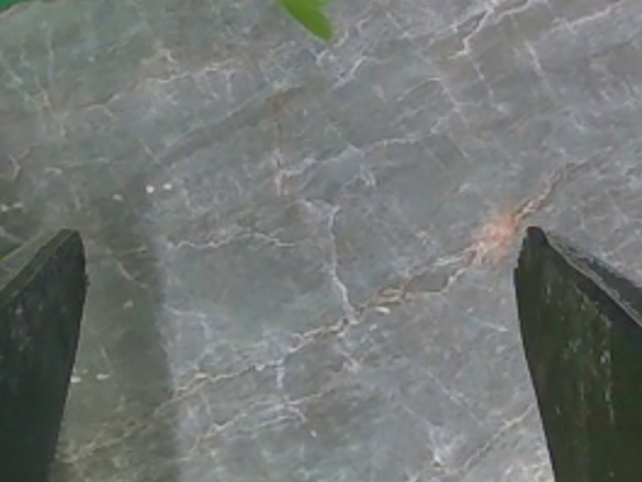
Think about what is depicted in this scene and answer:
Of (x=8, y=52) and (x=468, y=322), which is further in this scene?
(x=8, y=52)

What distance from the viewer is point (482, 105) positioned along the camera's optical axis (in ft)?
1.195

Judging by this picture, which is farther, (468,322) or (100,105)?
(100,105)

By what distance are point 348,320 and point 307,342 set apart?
0.68 inches

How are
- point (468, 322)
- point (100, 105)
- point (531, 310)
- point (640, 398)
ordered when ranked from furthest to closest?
point (100, 105) > point (468, 322) > point (531, 310) > point (640, 398)

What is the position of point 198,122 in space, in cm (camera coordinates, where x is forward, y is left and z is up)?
(37.7, 4.9, 4.7)

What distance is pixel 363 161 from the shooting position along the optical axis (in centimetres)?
36.6

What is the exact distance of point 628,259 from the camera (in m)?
0.349

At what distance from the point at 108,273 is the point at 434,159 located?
0.134m

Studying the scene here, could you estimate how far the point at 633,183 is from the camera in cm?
35.3

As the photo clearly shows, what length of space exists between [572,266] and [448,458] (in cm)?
23.1

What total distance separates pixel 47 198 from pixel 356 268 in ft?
0.417

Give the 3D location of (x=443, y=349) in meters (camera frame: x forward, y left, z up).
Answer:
(0.353, -0.045, -0.039)

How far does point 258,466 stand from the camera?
0.354m

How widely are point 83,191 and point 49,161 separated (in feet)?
0.064

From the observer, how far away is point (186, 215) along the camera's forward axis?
0.372 meters

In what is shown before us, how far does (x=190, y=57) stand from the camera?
382 mm

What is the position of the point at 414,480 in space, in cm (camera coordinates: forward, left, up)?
(34.7, -3.3, -8.4)

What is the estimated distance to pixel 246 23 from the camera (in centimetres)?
38.1

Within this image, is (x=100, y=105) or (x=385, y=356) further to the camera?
(x=100, y=105)

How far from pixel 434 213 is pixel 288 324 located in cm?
6.9

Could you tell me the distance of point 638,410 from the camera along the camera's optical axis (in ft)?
0.335

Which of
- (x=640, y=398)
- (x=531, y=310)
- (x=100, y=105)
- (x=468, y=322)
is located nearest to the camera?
(x=640, y=398)
